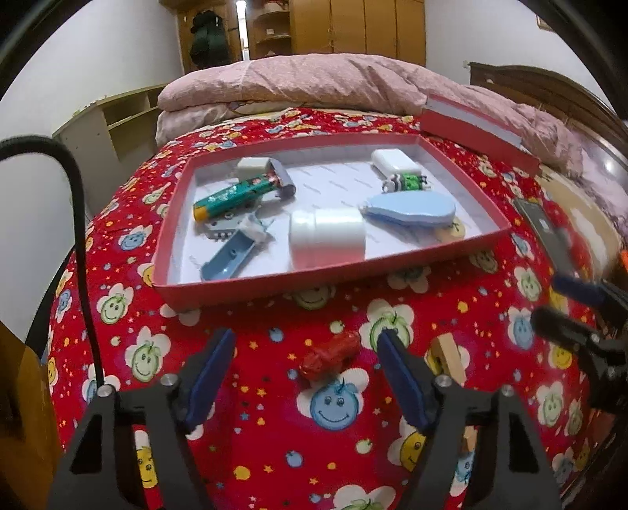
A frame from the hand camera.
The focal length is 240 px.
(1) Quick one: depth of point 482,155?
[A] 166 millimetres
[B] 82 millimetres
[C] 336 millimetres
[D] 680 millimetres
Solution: [C] 336 millimetres
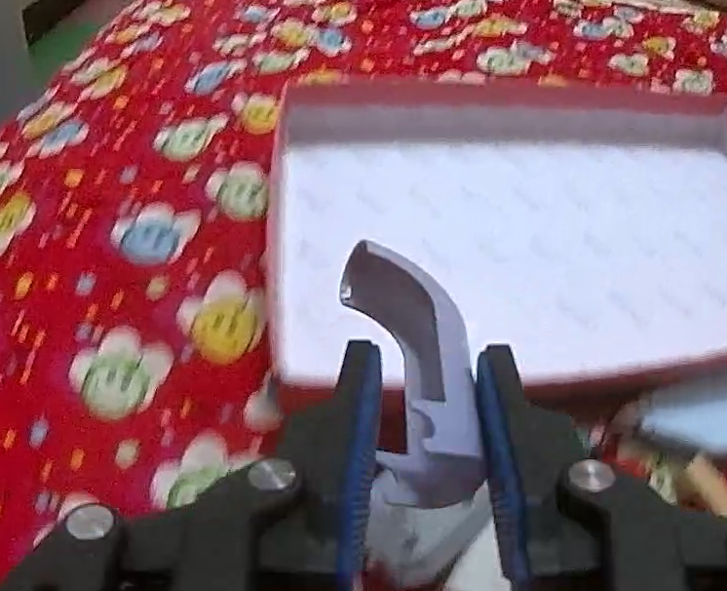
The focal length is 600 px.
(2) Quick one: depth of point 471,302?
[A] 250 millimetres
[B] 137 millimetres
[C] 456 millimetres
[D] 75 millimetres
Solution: [A] 250 millimetres
